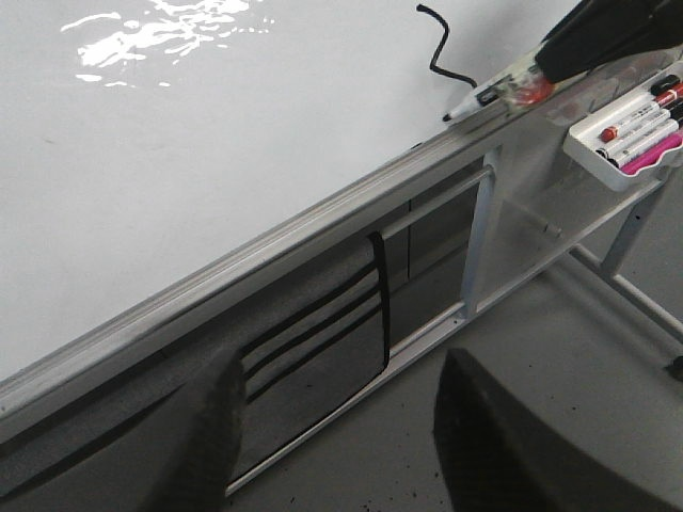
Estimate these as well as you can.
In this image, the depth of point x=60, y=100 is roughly 10.6 in.
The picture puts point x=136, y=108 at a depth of 11.3 in.
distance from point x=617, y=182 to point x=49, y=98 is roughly 19.9 in
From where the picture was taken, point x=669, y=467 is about 38.9 in away.
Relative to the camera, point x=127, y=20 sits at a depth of 10.9 in.
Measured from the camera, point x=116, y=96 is 11.0 in away.
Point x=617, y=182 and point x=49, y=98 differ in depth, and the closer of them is point x=49, y=98.
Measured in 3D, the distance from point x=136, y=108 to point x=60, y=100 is 1.4 in.
